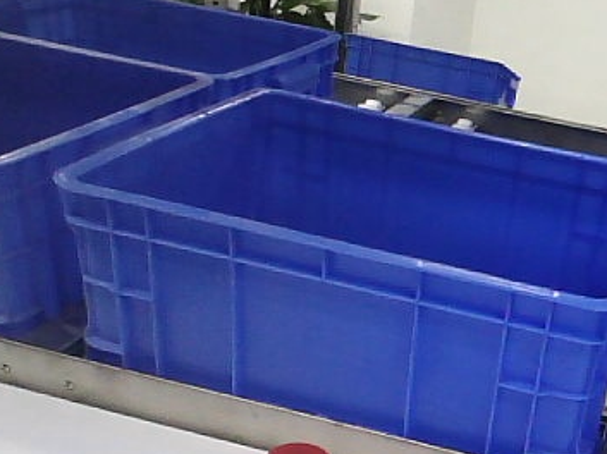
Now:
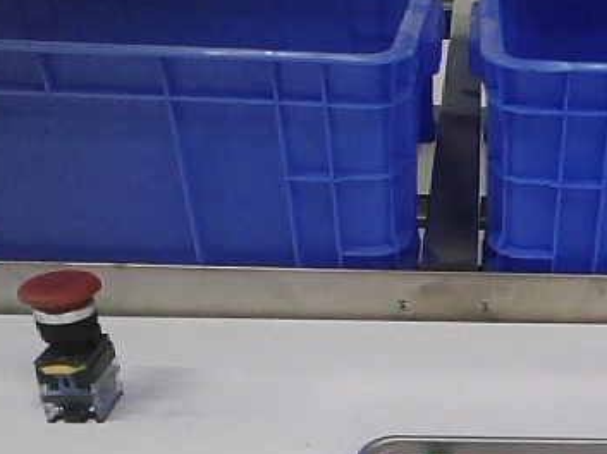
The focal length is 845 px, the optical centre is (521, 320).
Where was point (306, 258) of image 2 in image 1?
[495, 451]
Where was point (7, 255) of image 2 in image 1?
[250, 393]
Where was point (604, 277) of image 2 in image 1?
out of view
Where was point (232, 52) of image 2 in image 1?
[480, 277]
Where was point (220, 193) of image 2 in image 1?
[437, 382]
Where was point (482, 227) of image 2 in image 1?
out of view
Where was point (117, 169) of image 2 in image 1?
[359, 346]
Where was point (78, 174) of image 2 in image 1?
[326, 343]
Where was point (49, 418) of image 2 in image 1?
out of view
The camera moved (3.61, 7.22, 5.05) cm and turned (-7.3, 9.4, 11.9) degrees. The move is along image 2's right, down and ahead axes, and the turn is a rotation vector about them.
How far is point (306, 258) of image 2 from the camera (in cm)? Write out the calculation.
Same point in image 1: (495, 451)
Lens distortion: small
With the camera's turn undone = (495, 451) rotated by (7.3, -9.4, -11.9) degrees = (373, 361)
Parallax in y = 361 - 258 = 103 px
Pixels from centre = 361 - 320 = 41 px
Depth = (focal length * move down - pixels from centre * move ahead) / parallax = (845 * 7.22 - 41 * 5.05) / 103 = (6100.9 - 207.05) / 103 = 5893.85 / 103 = 57.2 cm
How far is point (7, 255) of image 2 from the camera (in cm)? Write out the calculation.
Same point in image 1: (250, 393)
Lens distortion: too large to triangulate
Depth by eye: about 57.3 cm
